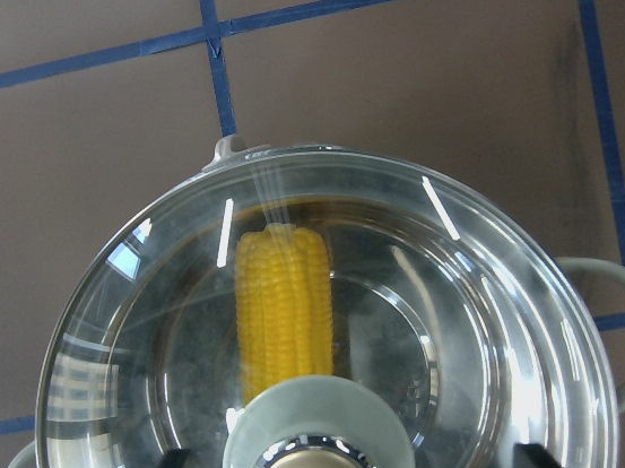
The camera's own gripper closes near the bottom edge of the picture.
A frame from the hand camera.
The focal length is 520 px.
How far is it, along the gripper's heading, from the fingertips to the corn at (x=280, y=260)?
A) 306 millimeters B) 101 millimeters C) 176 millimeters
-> B
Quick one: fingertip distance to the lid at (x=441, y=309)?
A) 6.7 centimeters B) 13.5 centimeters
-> B
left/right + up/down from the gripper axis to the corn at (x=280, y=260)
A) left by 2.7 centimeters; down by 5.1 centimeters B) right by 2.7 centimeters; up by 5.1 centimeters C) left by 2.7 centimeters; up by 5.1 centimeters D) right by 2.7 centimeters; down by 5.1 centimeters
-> C
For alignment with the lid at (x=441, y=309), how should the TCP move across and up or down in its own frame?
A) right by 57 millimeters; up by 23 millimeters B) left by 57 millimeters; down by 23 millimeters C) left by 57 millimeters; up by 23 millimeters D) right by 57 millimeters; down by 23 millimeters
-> A
